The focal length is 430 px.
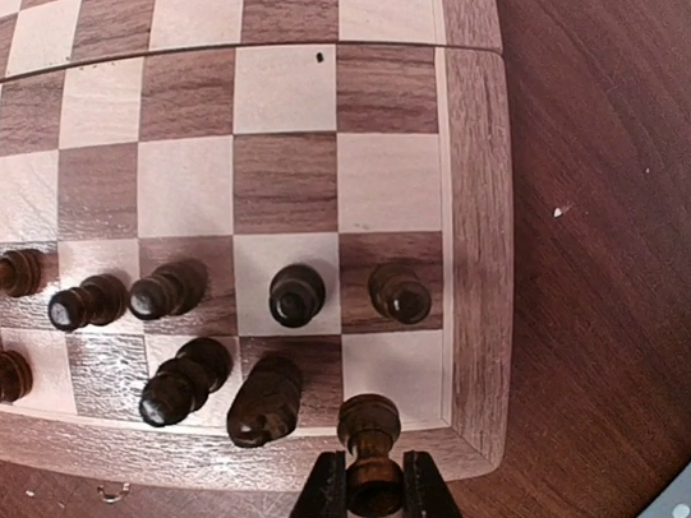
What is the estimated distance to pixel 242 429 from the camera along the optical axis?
9.0cm

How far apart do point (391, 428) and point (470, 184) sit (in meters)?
0.074

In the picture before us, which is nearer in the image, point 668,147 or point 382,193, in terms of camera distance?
point 382,193

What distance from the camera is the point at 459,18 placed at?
0.123 metres

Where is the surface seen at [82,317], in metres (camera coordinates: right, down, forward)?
(-0.069, 0.016, 0.099)

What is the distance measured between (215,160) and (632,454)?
0.720 ft

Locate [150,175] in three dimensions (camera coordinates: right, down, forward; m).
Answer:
(-0.059, -0.025, 0.121)

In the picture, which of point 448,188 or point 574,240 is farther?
point 574,240

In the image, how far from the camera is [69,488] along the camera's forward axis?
0.488ft

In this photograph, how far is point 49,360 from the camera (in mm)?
122

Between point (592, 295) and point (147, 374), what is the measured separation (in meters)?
0.167

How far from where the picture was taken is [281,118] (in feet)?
0.400

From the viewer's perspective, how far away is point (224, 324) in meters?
0.125

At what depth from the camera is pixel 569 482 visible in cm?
16.1

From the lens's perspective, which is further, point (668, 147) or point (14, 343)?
point (668, 147)

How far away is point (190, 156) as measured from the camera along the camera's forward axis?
0.397 feet

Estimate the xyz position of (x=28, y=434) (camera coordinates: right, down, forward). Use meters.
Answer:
(-0.118, 0.066, 0.123)

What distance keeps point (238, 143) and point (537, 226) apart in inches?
4.38

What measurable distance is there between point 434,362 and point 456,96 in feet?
0.270

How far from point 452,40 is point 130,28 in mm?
106

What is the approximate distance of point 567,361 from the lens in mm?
157
